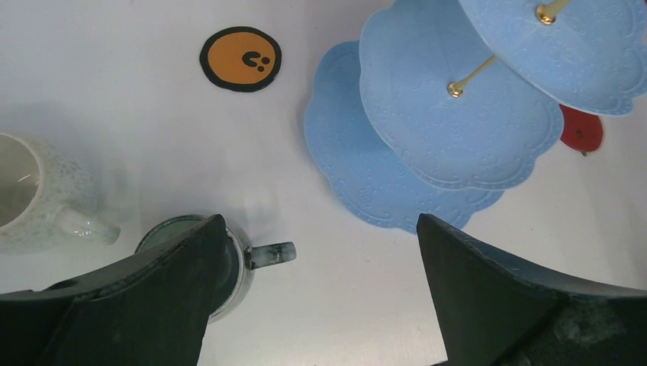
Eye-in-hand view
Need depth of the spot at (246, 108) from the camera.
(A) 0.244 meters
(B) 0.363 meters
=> B
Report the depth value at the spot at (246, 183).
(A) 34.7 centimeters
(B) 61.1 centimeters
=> A
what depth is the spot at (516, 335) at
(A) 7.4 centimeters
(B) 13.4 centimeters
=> A
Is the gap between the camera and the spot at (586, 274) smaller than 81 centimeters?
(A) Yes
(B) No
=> A
